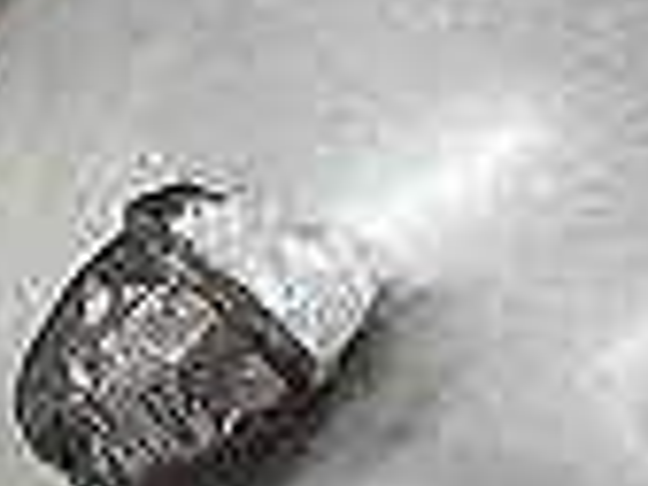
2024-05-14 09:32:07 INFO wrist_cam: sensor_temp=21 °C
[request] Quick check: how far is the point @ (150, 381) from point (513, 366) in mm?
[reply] 332 mm
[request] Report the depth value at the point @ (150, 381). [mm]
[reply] 580 mm
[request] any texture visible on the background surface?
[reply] Yes, it has fine speckles all over.
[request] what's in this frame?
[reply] A blurry, low-res view of a dark, shiny, crinkled-looking object with a bright silvery end, lying on a light gray speckled surface.
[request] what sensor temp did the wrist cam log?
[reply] It logged 21 °C.
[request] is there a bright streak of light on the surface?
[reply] Yes, there's a pale streak running toward the upper right.
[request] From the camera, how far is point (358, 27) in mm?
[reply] 813 mm
